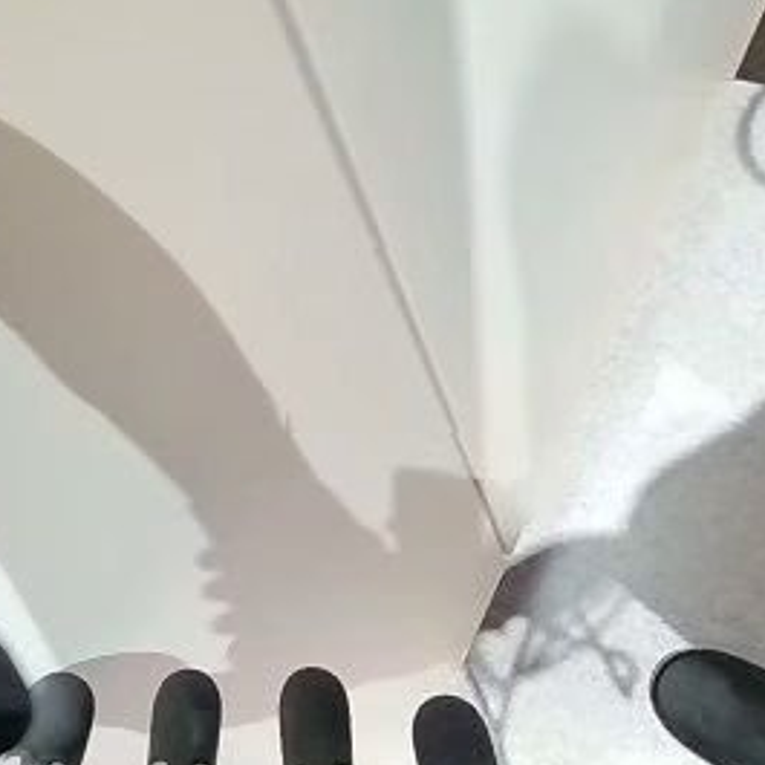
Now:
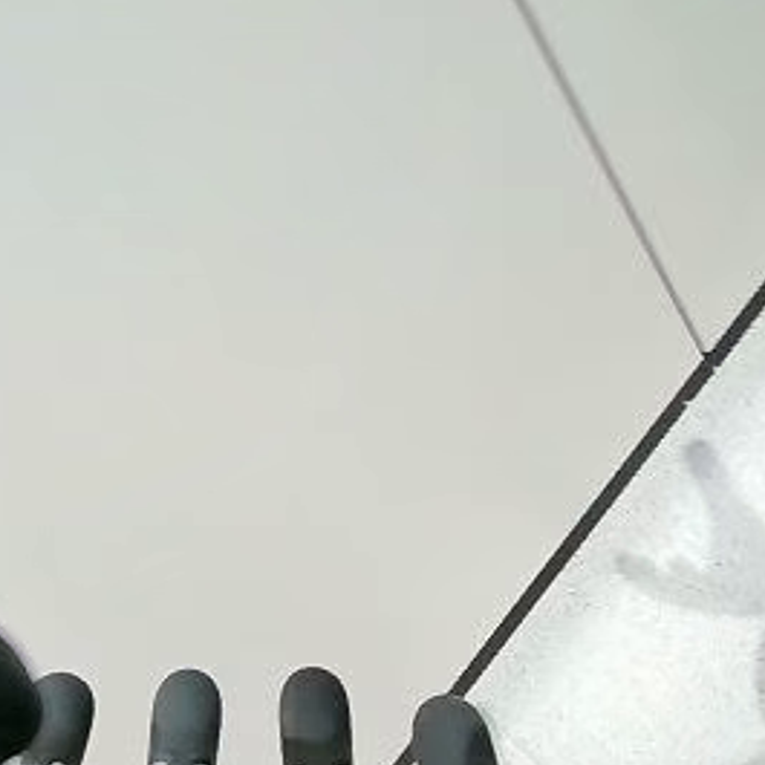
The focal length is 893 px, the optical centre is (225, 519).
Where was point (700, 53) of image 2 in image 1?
[522, 282]
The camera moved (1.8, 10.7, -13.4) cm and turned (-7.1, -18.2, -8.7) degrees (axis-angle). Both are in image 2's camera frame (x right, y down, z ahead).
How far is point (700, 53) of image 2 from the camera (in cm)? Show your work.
Match in image 1: (522, 282)
Lens distortion: too large to triangulate
Depth ≈ 42.0 cm
